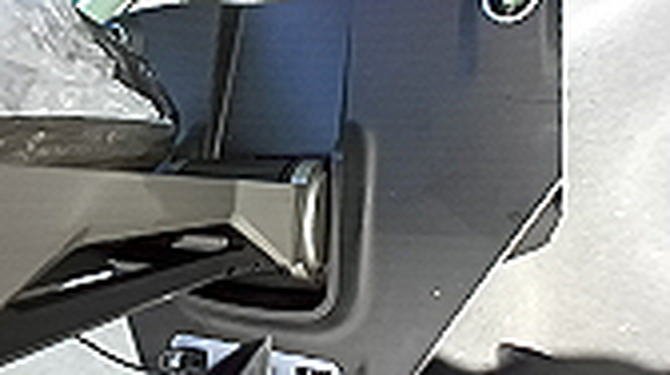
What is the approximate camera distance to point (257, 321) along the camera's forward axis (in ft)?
1.324

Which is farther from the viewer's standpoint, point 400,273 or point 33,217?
point 400,273

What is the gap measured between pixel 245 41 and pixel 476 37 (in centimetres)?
30.7

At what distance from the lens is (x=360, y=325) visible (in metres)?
0.370

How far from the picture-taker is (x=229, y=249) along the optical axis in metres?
0.268

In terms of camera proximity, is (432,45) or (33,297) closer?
(33,297)

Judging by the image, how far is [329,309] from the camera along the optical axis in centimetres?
36.7

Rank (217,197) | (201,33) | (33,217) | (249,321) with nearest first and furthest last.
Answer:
(33,217) → (217,197) → (249,321) → (201,33)

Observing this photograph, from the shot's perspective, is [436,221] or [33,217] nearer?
[33,217]

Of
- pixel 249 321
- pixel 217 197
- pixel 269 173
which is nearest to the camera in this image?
pixel 217 197

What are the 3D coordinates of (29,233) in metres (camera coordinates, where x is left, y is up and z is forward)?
(0.116, -0.018, 0.137)

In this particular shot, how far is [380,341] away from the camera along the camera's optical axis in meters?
0.365

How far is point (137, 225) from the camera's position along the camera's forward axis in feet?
0.591

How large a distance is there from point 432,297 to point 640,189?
0.438 m

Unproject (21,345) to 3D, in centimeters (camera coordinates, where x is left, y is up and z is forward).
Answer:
(11.5, -5.8, 13.3)

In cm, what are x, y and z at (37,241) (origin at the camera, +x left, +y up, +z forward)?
(11.5, -2.1, 14.0)

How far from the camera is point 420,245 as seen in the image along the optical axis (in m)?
0.369

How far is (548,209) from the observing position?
0.359 meters

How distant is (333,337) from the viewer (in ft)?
1.233

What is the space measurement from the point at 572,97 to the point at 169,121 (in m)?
0.606

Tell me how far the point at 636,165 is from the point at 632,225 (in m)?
0.093

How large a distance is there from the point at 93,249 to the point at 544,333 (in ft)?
2.084

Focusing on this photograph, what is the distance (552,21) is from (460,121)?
0.132 metres
